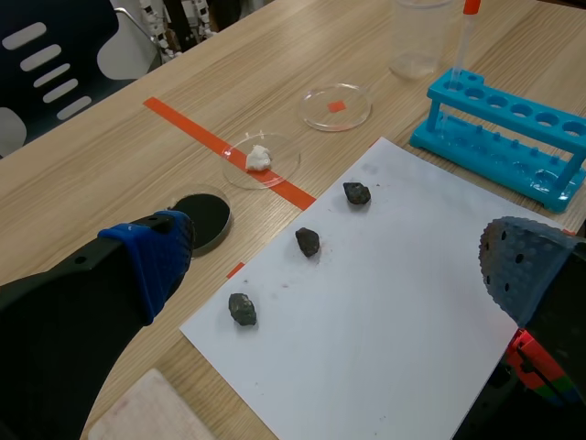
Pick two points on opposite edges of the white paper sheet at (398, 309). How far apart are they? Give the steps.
Real size ≈ 21.3 cm
Endpoints: (307, 210), (477, 394)
Size in pixels = sqrt((477 - 307)^2 + (394 - 210)^2) = 251 px
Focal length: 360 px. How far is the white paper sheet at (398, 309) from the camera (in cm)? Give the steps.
Depth = focal length * real size / size in pixels = 360 * 21.3 / 251 = 30.5 cm
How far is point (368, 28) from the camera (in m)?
0.574
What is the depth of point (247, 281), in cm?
33.0
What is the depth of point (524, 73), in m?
0.465
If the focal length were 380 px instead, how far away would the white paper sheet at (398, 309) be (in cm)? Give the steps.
Depth = focal length * real size / size in pixels = 380 * 21.3 / 251 = 32.2 cm
